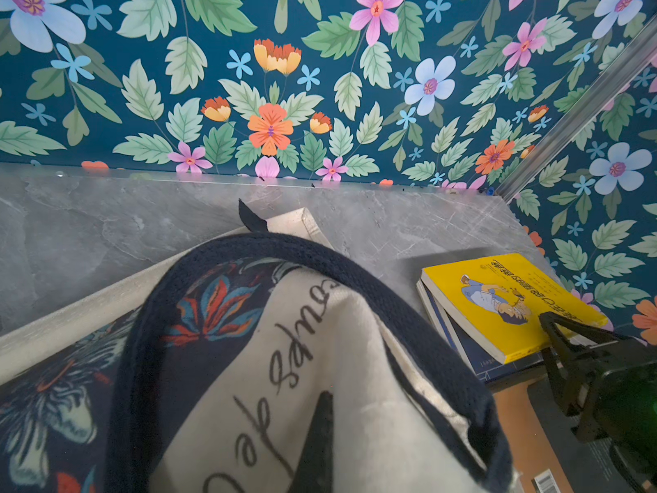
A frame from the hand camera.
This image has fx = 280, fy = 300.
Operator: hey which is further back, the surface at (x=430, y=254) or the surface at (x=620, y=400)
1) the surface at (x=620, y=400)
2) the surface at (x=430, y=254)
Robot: 2
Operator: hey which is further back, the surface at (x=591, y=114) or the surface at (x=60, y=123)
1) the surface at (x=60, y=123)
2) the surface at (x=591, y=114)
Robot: 2
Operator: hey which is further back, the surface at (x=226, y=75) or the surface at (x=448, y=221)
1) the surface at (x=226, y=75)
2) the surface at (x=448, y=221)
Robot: 2
